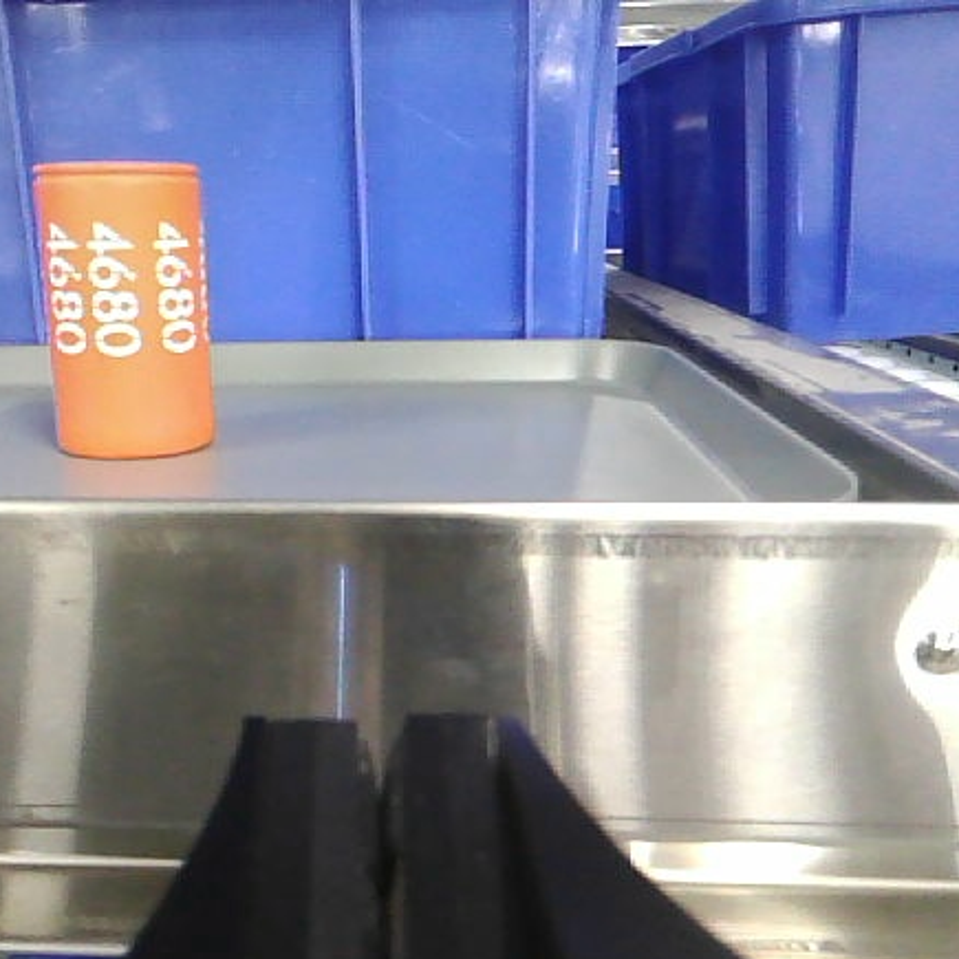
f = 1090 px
Width-wise, the orange capacitor comes in at 4.4 cm.
Of the tray near (327,419) and the blue bin near (849,166), the shallower in depth is the tray.
Measured along its longest side, the orange capacitor is about 8.1 cm.
The orange capacitor sits 28.8 cm from the camera.
